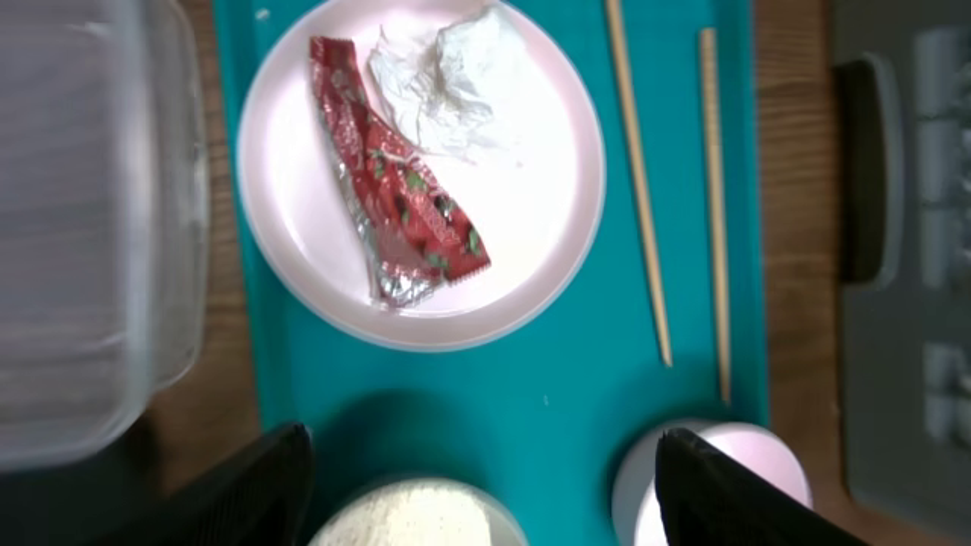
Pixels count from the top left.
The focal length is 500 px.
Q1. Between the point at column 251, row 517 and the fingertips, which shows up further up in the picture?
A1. the fingertips

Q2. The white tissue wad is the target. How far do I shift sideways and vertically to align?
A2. left: 1.9 centimetres, up: 5.5 centimetres

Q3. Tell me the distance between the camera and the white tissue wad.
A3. 23.4 centimetres

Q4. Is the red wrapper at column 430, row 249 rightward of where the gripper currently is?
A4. no

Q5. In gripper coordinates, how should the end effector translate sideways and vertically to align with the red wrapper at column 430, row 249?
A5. left: 2.9 centimetres, down: 2.8 centimetres

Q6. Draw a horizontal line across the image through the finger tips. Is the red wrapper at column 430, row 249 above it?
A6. yes

